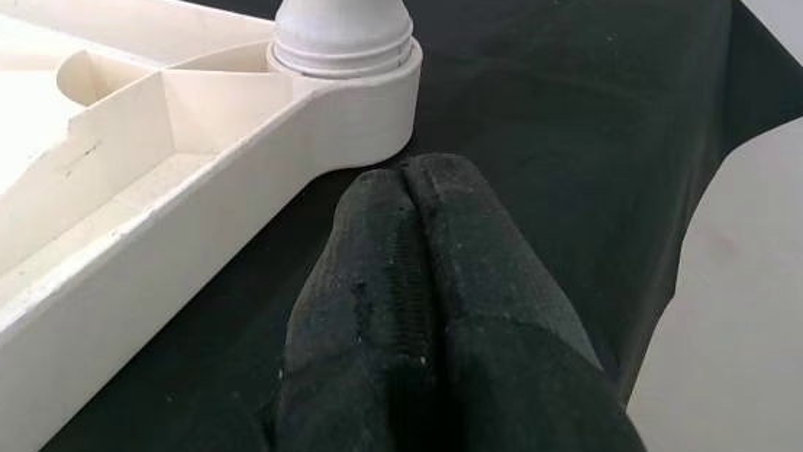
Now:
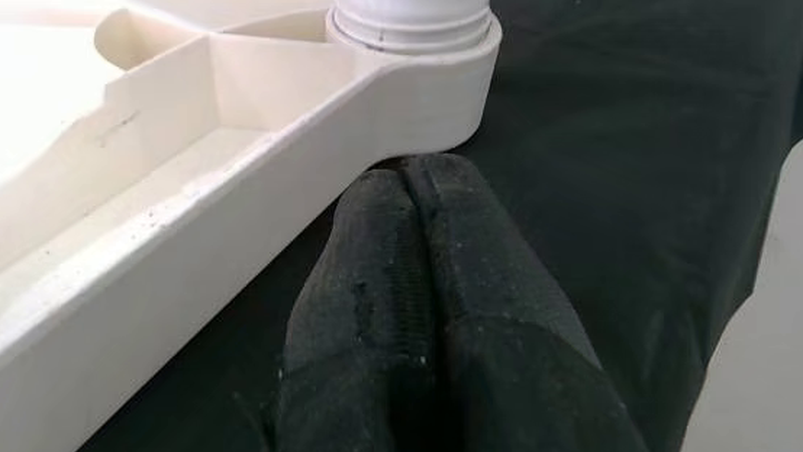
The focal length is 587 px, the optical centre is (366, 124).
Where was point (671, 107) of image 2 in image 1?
[594, 123]
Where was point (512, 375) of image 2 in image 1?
on the gripper
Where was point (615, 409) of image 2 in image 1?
on the gripper
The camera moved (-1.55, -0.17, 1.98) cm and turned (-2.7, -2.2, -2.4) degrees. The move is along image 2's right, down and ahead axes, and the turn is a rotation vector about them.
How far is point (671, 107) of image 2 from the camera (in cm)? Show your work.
In image 1: (594, 123)
Lens distortion: small
With the camera's turn undone = (594, 123) rotated by (2.7, 2.2, 2.4) degrees = (621, 105)
Shift in x = 621 - 671 = -50 px
Pixels from centre = 621 - 366 = 255 px
Depth = (focal length · move right - pixels from centre · move ahead) / shift = (587 · (-1.55) - 255 · 1.98) / (-50) = (-909.85 - 504.9) / (-50) = -1414.75 / (-50) = 28.3 cm
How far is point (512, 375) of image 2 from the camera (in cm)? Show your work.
In image 1: it moves with the camera, so can't triangulate
Estimated depth ≈ 5.7 cm
